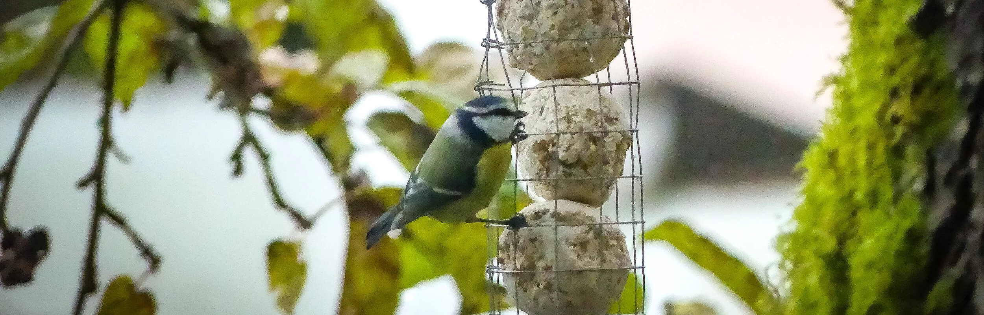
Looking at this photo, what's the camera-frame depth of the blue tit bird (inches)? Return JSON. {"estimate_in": 18.1}
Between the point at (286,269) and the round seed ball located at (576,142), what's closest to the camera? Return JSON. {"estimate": "round seed ball located at (576,142)"}
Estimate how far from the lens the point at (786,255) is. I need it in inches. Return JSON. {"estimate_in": 17.7}
